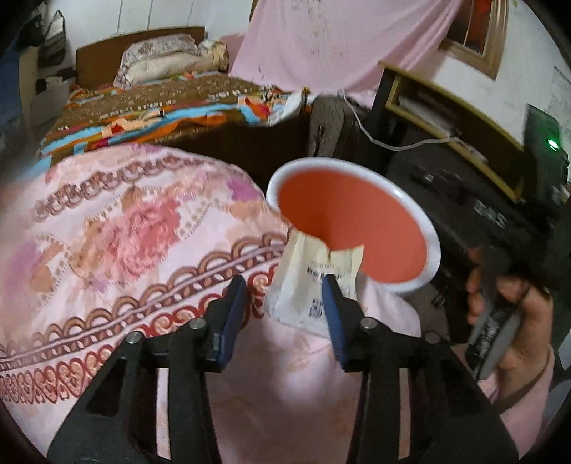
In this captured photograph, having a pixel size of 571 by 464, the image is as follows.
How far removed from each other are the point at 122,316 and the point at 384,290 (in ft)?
0.650

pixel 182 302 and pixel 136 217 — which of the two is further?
pixel 136 217

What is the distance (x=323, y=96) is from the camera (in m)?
0.747

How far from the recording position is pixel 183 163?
0.226 metres

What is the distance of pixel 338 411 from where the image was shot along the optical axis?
0.294ft

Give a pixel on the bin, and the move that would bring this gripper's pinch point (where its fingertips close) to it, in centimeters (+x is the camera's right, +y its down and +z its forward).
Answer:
[433,246], offset (23.0, -0.7, 14.4)

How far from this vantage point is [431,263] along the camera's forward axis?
24.8cm

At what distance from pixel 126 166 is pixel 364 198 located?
0.398 meters

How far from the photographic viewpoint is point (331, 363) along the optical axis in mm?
108

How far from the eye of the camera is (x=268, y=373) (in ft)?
0.322

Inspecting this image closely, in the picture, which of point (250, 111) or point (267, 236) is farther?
point (250, 111)

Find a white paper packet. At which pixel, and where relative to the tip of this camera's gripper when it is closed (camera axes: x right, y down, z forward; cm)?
(306, 281), offset (1.6, -0.1, 0.5)

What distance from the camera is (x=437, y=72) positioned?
582 mm

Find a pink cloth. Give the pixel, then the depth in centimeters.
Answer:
(125,243), 14.4 centimeters

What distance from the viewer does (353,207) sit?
16.64 inches

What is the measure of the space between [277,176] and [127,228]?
0.214m

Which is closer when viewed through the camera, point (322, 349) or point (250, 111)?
point (322, 349)

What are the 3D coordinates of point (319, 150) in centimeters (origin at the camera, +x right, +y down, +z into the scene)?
(15.4, -31.4, 84.1)

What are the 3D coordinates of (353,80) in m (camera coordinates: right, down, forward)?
(0.365, -0.747, 0.888)

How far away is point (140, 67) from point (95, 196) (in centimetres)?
185.5
